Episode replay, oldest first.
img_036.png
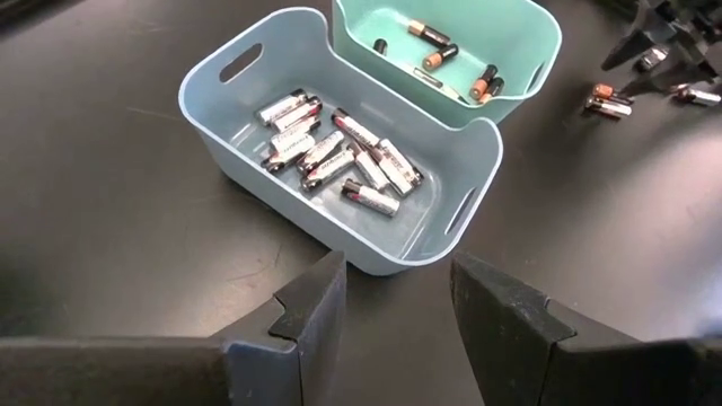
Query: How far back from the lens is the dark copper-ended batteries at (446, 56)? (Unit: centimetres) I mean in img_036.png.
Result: 40.2 cm
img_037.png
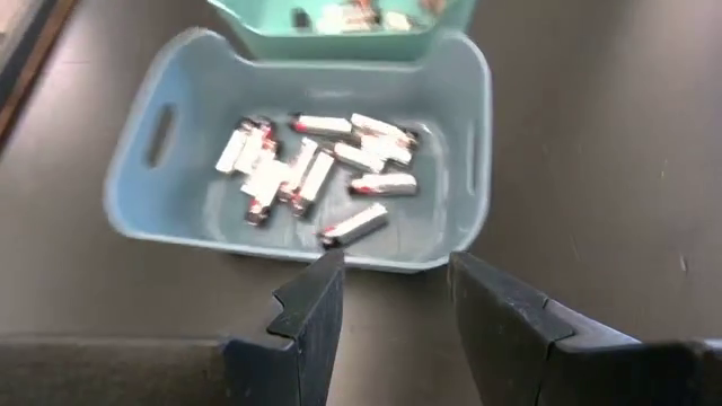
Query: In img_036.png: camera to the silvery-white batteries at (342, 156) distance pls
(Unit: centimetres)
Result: 31.7 cm
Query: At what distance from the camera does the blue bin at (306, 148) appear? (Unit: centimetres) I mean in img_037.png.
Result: 28.5 cm
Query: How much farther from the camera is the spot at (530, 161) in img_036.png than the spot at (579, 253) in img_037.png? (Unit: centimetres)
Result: 12.7 cm
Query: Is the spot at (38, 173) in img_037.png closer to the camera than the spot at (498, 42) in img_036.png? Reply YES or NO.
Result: YES
